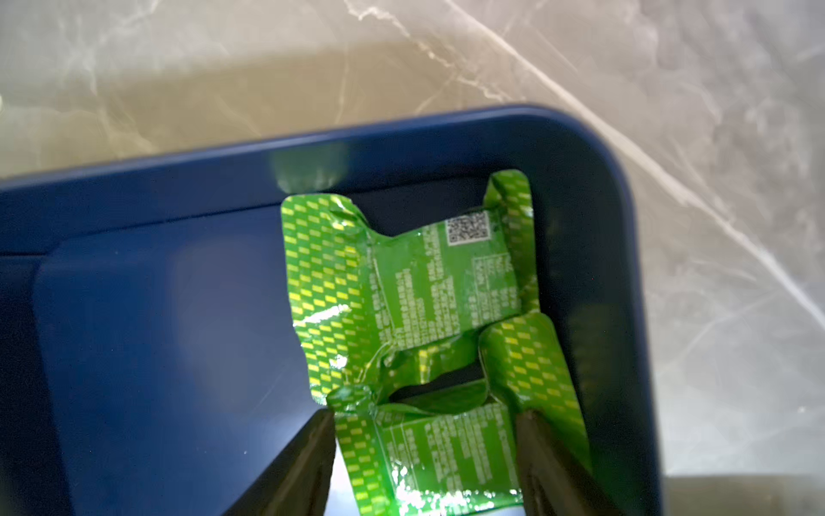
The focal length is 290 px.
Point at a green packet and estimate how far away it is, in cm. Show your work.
Position in the image: (414, 303)
Edges: (309, 372), (546, 317)
Apparent size = √((546 - 309)² + (372 - 317)²) = 243 px
Real size ≈ 7.6 cm
Distance = focal length · real size / apparent size = 290 · 7.6 / 243 = 9.1 cm
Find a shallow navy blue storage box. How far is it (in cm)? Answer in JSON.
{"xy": [156, 400], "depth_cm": 10.7}
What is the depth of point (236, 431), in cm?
10.7
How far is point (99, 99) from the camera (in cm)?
10.3
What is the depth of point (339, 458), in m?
0.106
